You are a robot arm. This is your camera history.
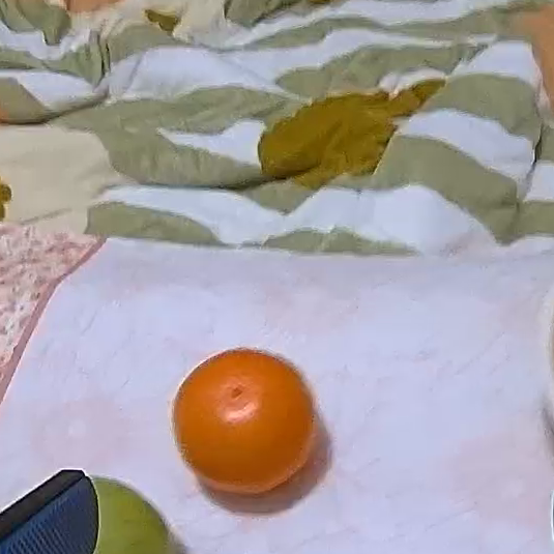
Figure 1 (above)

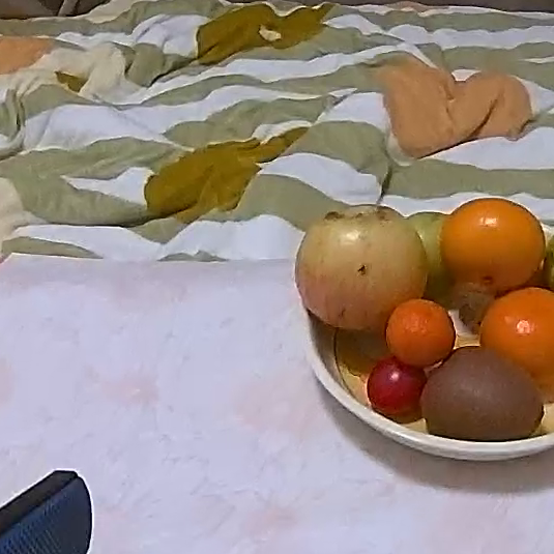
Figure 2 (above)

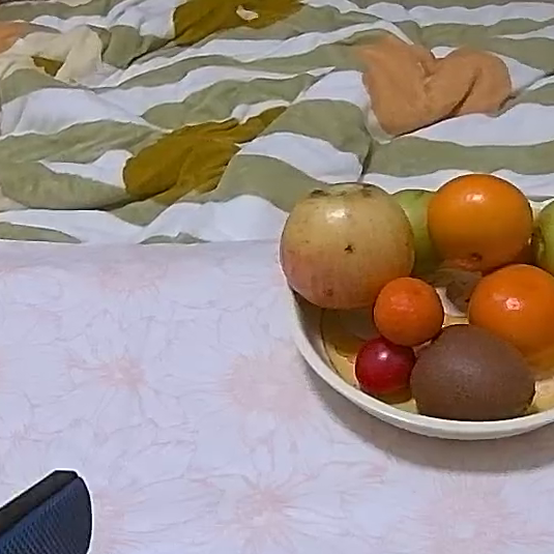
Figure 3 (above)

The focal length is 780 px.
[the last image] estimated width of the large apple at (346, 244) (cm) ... 7.0
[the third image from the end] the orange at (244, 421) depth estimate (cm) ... 29.0
